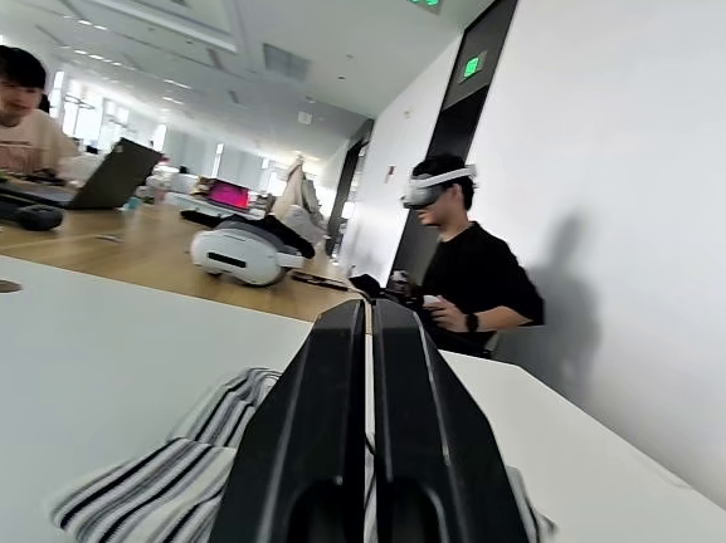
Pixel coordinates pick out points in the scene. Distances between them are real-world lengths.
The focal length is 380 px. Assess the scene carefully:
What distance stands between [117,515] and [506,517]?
0.211 m

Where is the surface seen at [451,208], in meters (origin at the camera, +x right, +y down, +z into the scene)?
(0.298, -0.214, 1.289)

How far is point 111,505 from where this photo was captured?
18.9 centimetres

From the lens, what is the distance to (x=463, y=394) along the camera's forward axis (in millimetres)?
63

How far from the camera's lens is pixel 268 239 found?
81.3cm

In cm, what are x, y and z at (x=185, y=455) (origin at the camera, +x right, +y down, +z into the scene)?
(-11.0, 11.5, 23.7)

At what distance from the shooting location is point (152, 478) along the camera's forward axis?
0.700 feet

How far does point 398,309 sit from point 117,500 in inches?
7.95

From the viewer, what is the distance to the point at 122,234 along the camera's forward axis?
0.931 metres

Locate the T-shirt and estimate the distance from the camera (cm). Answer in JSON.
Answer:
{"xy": [164, 495], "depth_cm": 20.4}

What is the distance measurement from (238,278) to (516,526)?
2.590ft

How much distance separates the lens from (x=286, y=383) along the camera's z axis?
2.57 inches

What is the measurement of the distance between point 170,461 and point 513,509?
23.7cm

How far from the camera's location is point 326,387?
6.3 centimetres

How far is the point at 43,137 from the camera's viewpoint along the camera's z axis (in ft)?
5.165
